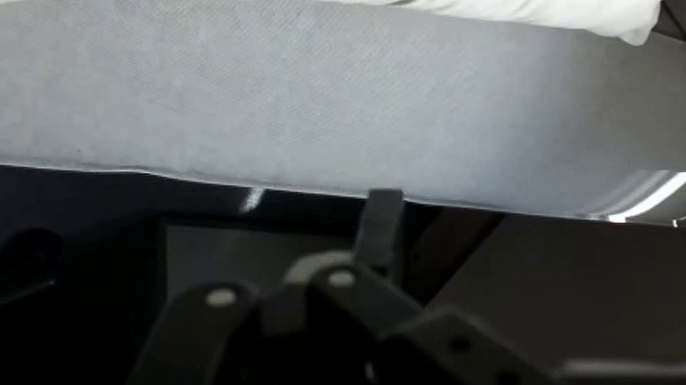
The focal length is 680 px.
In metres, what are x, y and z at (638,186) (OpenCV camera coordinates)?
(0.309, -0.006, 0.683)

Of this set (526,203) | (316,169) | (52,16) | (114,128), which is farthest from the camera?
(526,203)

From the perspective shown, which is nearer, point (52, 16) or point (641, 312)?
point (52, 16)

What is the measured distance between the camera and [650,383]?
9.1cm

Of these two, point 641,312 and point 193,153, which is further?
point 641,312

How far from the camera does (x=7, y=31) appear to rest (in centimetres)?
39.6

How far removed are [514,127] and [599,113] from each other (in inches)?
2.93

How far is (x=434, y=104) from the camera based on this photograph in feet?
1.694

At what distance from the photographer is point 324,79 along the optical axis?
0.472m

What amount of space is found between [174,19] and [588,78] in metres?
0.307

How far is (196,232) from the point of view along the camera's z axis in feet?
4.715

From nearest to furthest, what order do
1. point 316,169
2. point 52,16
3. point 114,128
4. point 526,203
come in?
1. point 52,16
2. point 114,128
3. point 316,169
4. point 526,203

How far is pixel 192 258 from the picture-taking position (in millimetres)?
1424

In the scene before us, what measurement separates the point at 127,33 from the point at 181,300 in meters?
0.332

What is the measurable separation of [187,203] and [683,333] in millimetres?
1026

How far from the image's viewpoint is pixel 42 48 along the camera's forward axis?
1.342 ft

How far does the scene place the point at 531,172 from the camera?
2.024 feet

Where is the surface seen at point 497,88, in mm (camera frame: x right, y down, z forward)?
(119, -80, 511)

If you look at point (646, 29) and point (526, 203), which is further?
point (526, 203)

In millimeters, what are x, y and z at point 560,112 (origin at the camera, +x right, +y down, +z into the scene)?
(180, -67, 546)

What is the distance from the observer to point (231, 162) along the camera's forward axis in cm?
53.1

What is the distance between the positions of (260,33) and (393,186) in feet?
0.726

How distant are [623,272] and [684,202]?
10.7cm
